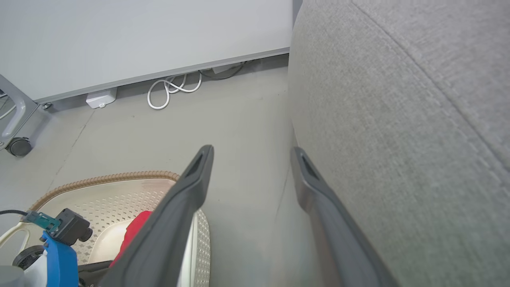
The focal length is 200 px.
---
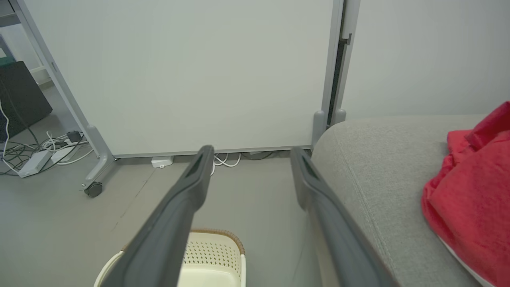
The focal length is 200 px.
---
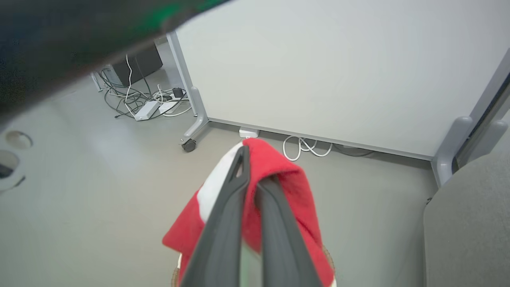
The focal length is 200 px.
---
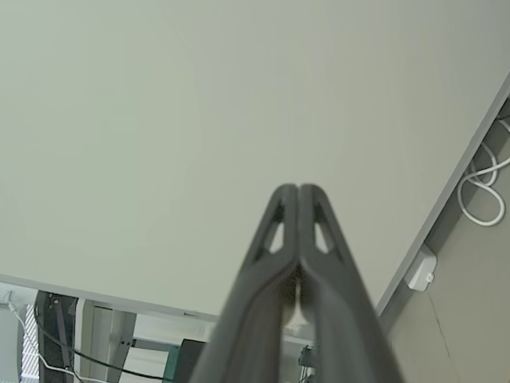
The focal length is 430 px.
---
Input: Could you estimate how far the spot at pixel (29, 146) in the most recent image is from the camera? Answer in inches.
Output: Estimated at 30.9 inches.
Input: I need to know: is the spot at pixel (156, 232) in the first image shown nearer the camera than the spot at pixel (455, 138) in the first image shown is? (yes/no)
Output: yes
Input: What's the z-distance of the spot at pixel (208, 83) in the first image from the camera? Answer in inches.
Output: It's about 26.8 inches away.
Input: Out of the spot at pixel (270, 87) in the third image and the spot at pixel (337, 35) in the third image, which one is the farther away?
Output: the spot at pixel (270, 87) in the third image
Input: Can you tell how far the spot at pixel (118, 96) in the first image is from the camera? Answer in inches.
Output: About 28.0 inches.
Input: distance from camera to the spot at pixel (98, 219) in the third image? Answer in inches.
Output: The spot at pixel (98, 219) in the third image sits about 26.8 inches away.
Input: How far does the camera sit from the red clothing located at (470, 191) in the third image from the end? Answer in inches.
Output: 7.5 inches.
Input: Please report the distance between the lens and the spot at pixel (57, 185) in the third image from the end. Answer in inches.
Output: 34.0 inches or so.
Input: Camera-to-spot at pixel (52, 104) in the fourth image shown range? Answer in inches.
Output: The depth is 29.1 inches.
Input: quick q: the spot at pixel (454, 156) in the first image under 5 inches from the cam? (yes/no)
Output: yes
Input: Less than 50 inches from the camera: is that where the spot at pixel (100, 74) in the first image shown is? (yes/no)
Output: yes
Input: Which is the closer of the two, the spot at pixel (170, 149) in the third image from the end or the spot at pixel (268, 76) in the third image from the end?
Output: It's the spot at pixel (268, 76) in the third image from the end.
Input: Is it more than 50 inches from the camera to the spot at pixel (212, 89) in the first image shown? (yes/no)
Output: no
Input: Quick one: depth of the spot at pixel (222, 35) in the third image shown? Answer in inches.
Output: The camera is 26.1 inches from the spot at pixel (222, 35) in the third image shown.
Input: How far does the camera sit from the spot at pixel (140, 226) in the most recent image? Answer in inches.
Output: Close to 34.5 inches.
